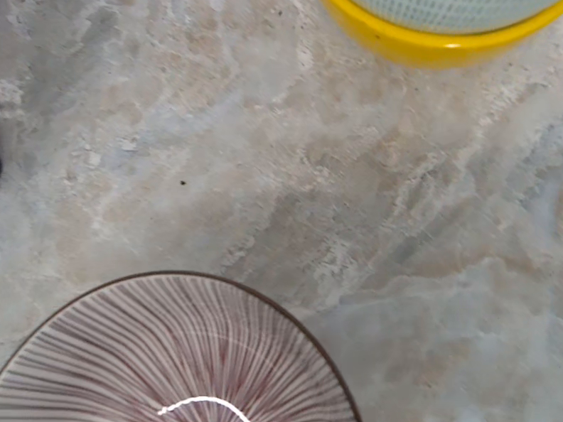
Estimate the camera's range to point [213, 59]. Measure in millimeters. 221 mm
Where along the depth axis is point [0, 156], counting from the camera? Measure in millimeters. 226 mm
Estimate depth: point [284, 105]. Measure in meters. 0.213 m
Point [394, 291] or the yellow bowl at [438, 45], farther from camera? point [394, 291]
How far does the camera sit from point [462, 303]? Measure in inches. 7.5 in
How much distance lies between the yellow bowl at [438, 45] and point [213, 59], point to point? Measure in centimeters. 11.1 cm
